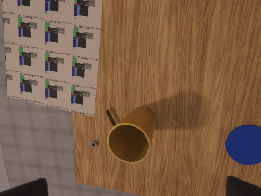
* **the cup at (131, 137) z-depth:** 48.7 centimetres.
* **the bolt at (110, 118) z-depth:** 52.1 centimetres.
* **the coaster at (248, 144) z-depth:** 46.2 centimetres.
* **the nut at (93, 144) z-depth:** 56.8 centimetres.
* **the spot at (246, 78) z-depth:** 42.7 centimetres.
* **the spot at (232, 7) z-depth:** 39.7 centimetres.
